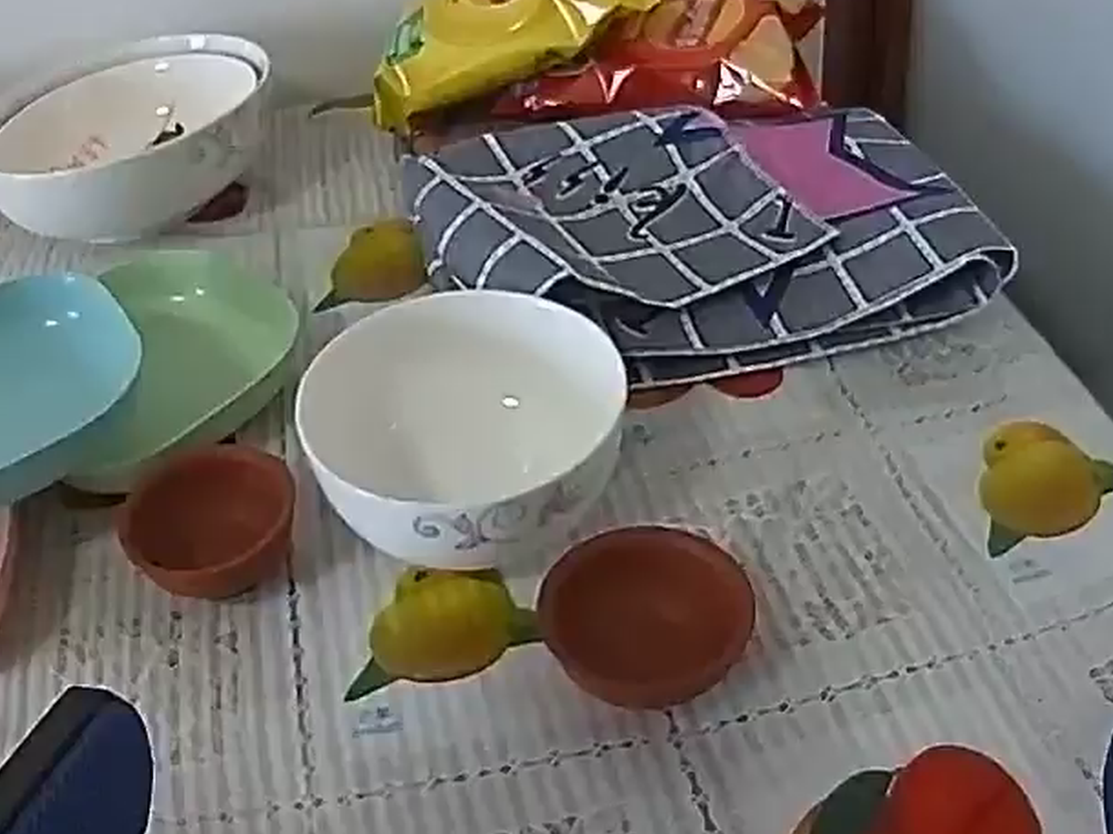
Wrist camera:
Viewed in portrait after a clockwise quarter-turn, does the big white bowl seen at x=64, y=145 lie toward the bottom or top?
top

Is a small cleared corner of the counter enough for the grey checked cloth seen at x=723, y=245 if it's enough for the small brown bowl seen at x=643, y=615?
no

